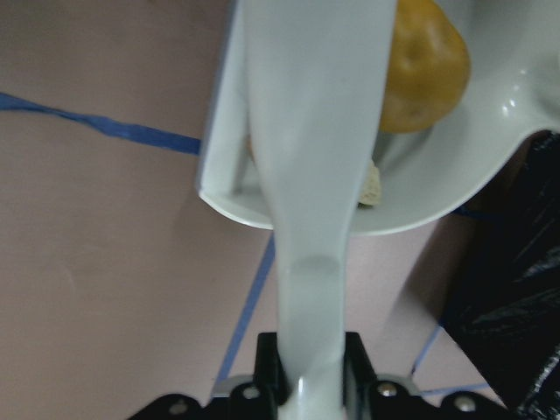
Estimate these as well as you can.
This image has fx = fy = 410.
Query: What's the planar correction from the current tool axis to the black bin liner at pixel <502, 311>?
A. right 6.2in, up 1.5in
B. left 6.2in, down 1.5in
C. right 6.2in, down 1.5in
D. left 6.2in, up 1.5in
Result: C
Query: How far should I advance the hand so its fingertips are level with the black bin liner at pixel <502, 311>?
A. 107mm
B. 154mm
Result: B
